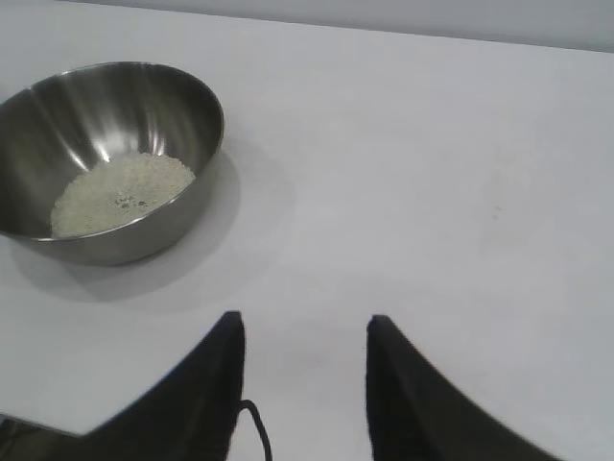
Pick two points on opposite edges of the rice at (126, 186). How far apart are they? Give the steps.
Physical size ≈ 12.5 cm
Edge pixels: (51, 227), (178, 159)
Apparent size = √((178 - 51)² + (227 - 159)²) = 144 px
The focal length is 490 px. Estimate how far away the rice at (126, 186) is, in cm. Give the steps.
Distance from the camera = focal length × physical size / apparent size = 490 × 12.5 / 144 = 42.5 cm
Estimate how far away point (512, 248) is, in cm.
41.0
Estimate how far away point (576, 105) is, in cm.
52.5
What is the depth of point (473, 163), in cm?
47.6
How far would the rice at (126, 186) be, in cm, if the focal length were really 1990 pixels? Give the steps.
Distance from the camera = focal length × physical size / apparent size = 1990 × 12.5 / 144 = 172.7 cm
